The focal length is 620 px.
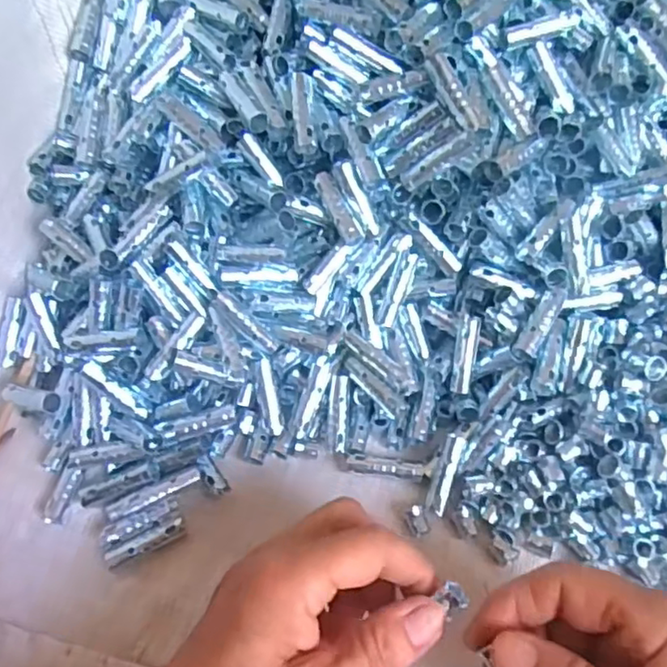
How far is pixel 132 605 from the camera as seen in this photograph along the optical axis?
0.285 meters

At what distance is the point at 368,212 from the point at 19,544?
23.8 cm

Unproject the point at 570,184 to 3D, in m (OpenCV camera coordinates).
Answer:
(0.126, -0.079, 0.330)

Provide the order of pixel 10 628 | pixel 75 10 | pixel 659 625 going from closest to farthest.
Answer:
pixel 659 625, pixel 10 628, pixel 75 10

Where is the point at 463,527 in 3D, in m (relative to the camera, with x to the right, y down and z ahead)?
(0.062, 0.092, 0.295)

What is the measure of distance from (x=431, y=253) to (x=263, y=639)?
7.58 inches

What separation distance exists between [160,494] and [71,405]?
0.069 meters

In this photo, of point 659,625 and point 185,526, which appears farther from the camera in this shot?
point 185,526

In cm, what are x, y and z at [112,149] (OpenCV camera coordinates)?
(-11.5, -9.5, 32.1)

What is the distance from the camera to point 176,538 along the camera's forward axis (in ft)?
0.984

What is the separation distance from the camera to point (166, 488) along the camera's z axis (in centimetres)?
30.0

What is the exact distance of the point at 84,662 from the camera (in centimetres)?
27.3

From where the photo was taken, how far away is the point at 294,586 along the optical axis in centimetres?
21.3

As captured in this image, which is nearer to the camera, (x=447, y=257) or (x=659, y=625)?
(x=659, y=625)

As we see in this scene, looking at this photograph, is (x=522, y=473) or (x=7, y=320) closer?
(x=522, y=473)

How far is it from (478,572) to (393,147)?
20.7 centimetres

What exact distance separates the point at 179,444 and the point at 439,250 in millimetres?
163

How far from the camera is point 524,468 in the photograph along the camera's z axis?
297 mm

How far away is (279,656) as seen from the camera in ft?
0.672

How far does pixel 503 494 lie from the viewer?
29.8 centimetres

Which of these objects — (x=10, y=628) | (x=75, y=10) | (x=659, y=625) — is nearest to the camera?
(x=659, y=625)

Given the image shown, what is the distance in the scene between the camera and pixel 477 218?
30.9 centimetres

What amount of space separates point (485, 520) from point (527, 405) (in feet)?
0.196
